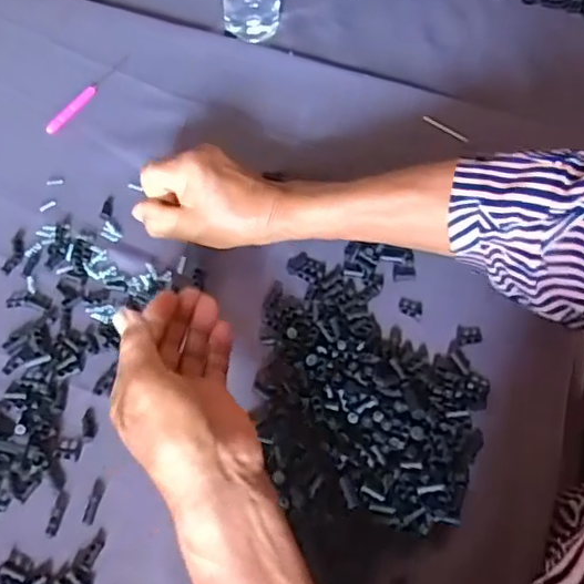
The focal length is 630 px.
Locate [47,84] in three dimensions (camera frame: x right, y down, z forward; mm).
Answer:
(-242, -204, 587)

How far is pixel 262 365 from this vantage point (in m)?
0.456

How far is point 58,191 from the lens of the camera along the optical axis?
518 millimetres

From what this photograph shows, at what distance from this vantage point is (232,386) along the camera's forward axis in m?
0.451

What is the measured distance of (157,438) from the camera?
1.022 feet

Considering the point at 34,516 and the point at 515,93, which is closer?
the point at 34,516

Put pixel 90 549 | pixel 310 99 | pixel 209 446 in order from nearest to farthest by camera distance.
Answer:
1. pixel 209 446
2. pixel 90 549
3. pixel 310 99

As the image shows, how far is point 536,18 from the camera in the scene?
675mm

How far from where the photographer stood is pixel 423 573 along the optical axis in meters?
0.407

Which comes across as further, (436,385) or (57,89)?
(57,89)

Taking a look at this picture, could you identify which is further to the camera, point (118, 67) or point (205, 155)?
point (118, 67)

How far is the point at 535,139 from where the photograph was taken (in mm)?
576

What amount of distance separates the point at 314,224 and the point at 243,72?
0.225m

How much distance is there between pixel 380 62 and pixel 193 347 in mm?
376

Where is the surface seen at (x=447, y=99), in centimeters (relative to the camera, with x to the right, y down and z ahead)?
(14.5, -18.2, 58.8)

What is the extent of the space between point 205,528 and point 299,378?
0.499ft

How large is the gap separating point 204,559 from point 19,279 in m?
0.275

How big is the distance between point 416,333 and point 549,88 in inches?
12.13

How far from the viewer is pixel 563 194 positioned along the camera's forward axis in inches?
15.06

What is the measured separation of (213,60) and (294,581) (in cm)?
46.6

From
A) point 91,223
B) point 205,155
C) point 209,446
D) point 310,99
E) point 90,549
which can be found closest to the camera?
point 209,446

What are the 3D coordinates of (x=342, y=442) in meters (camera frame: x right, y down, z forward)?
(0.031, 0.092, 0.417)

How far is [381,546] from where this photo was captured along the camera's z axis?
1.312 feet
